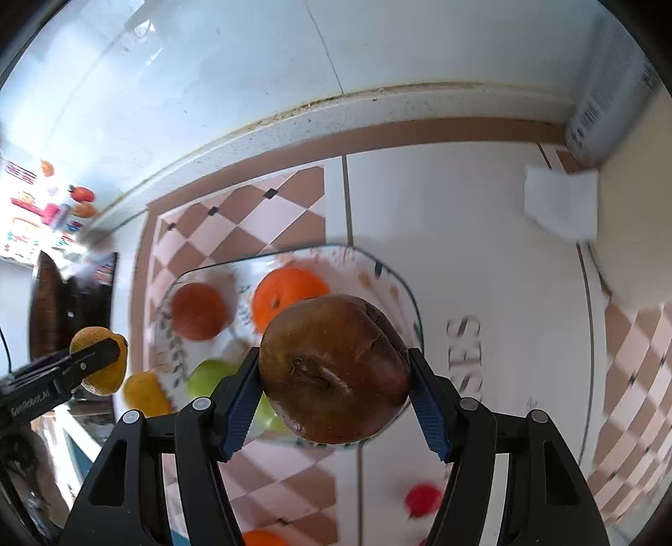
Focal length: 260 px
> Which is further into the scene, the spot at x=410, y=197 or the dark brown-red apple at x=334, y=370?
the spot at x=410, y=197
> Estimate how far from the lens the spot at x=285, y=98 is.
20.8 centimeters
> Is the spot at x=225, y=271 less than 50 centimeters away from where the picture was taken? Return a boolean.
true
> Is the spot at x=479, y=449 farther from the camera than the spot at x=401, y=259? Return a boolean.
false
